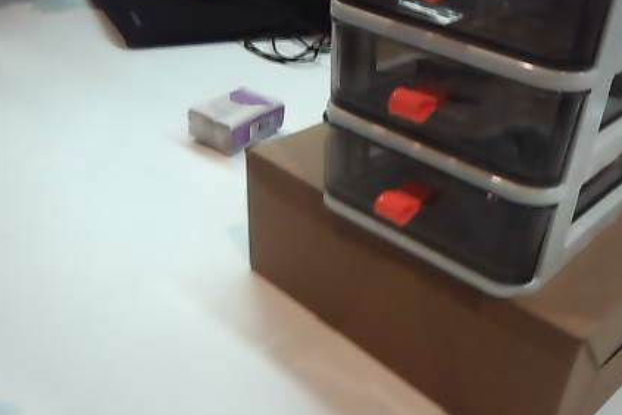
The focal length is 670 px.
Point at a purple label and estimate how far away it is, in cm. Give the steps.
Position in the image: (237, 118)
Edge pixels: (192, 138), (281, 103)
Size in the image = sqrt((281 - 192)^2 + (138 - 103)^2) = 96 px
Real size ≈ 8.7 cm
Depth = focal length * real size / size in the image = 670 * 8.7 / 96 = 60.7 cm
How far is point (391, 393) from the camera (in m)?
0.378
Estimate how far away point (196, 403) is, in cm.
36.1
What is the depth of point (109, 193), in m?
0.525
